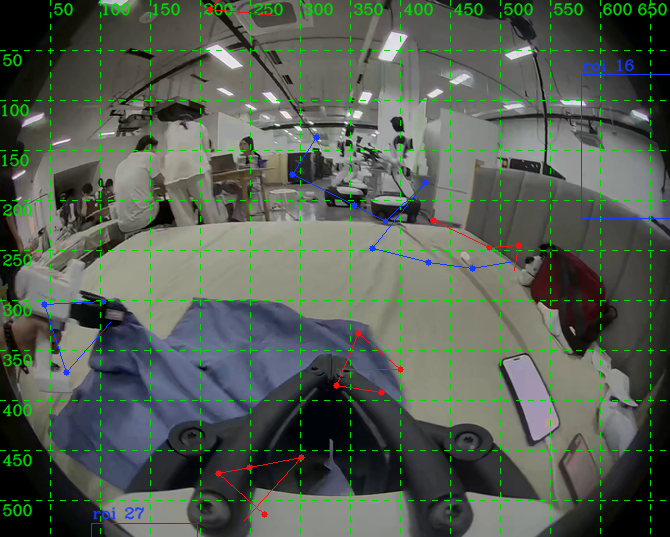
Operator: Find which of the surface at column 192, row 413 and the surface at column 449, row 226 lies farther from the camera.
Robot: the surface at column 449, row 226
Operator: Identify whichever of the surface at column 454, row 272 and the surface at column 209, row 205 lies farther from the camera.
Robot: the surface at column 209, row 205
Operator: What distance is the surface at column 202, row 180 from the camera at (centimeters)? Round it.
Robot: roughly 118 cm
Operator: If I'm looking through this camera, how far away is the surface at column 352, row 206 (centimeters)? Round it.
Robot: roughly 343 cm
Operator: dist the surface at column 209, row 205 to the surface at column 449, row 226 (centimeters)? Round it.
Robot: roughly 306 cm
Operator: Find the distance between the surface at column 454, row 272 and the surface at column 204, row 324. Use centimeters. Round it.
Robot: roughly 59 cm
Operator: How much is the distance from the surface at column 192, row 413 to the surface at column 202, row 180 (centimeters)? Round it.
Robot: roughly 156 cm
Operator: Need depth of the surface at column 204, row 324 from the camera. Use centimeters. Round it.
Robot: roughly 29 cm
